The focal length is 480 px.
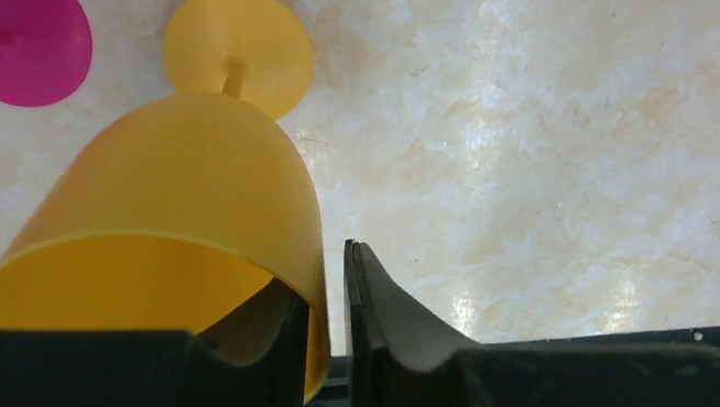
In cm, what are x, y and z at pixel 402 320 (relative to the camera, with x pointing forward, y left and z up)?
(8.8, -0.8, -2.1)

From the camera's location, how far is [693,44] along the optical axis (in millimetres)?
272

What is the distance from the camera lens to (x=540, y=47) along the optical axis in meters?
0.261

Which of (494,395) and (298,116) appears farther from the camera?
(298,116)

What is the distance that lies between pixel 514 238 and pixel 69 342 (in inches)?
12.11

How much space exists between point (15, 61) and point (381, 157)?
0.198 m

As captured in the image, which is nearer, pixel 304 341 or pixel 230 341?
pixel 230 341

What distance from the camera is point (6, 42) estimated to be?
213 mm

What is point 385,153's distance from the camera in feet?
0.912

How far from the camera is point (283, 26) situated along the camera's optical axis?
0.230 meters

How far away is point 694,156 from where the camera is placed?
1.000 feet

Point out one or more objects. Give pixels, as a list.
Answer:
- yellow wine glass (177, 193)

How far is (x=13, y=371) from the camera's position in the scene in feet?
0.103

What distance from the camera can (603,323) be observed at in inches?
14.19

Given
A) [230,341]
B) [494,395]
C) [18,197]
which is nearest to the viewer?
[494,395]

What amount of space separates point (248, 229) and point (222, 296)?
68 mm

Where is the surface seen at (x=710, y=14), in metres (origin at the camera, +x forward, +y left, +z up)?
(0.265, -0.190, 0.103)

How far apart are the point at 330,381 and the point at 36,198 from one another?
23.8 cm
